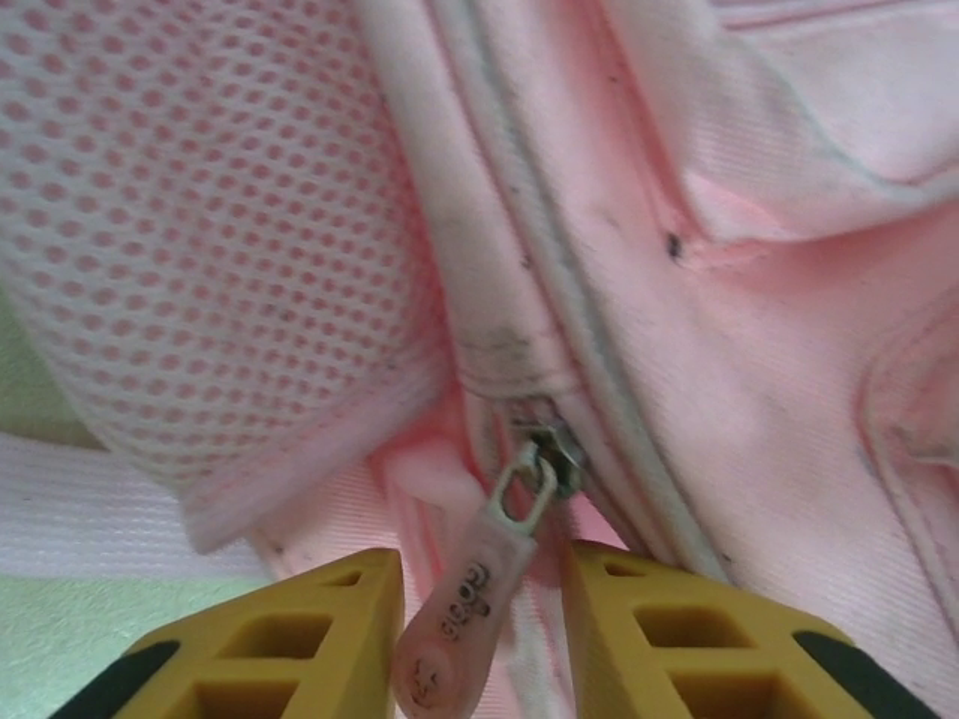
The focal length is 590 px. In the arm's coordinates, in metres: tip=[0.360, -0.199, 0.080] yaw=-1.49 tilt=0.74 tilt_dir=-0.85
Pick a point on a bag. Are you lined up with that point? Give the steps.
Bag: at (327, 246)
Spot straight below the gripper: (459, 558)
Error right in the picture ≈ -0.021 m
Error up in the picture ≈ 0.051 m
Picture right, in the arm's axes = (cos(yaw), sin(yaw)) = (cos(-1.49), sin(-1.49)) = (0.081, -0.997)
Picture up, in the arm's axes = (-sin(yaw), cos(yaw)) = (0.997, 0.081)
Move = error right · picture right + error up · picture up = -0.021 · (0.081, -0.997) + 0.051 · (0.997, 0.081) = (0.049, 0.025) m
Goal = tip + move = (0.360, -0.199) + (0.049, 0.025) = (0.409, -0.174) m
Length of the move = √(0.049² + 0.025²) = 0.055 m
Lined up (within 0.02 m)? 0.055 ≥ 0.02, so no
